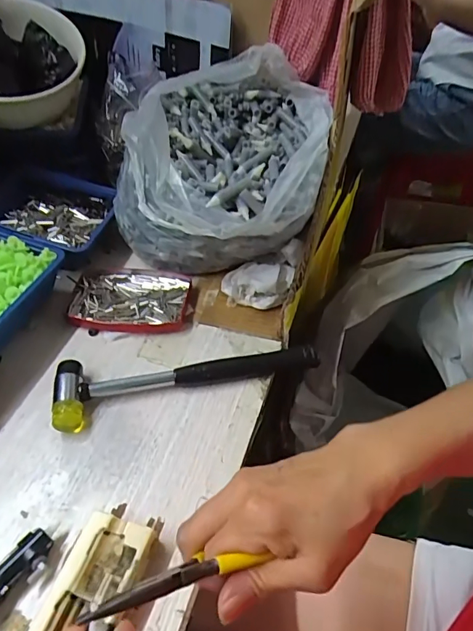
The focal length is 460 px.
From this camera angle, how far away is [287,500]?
0.740 ft

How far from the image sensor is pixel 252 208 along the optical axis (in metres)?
0.42

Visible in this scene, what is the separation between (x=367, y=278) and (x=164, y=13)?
1.369 ft

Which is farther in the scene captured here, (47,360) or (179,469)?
(47,360)

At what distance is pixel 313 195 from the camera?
44.2 cm

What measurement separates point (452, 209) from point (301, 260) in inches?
33.17

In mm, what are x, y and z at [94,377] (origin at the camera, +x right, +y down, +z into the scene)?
(-130, 57, 418)

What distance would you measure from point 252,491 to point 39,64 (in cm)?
52.3

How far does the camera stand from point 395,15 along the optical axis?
1.316 ft

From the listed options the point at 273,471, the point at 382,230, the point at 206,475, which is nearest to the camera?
the point at 273,471

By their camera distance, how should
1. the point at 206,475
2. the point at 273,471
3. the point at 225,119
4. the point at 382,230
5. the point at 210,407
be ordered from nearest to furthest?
the point at 273,471
the point at 206,475
the point at 210,407
the point at 225,119
the point at 382,230

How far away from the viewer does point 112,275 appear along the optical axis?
50.5 centimetres

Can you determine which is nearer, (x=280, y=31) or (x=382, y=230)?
(x=280, y=31)

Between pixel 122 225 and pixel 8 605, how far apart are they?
0.36 m

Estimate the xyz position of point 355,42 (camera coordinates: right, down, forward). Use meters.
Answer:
(0.110, -0.253, 0.424)

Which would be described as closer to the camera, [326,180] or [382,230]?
[326,180]

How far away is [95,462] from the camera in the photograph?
360 mm

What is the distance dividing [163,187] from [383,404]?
60.0cm

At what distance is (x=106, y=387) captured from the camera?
1.290 feet

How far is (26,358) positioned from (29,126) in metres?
0.27

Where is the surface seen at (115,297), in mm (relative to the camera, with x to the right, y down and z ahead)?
(-128, -19, 485)

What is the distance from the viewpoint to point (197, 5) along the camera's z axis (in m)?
0.52

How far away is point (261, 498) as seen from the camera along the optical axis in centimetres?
22.6
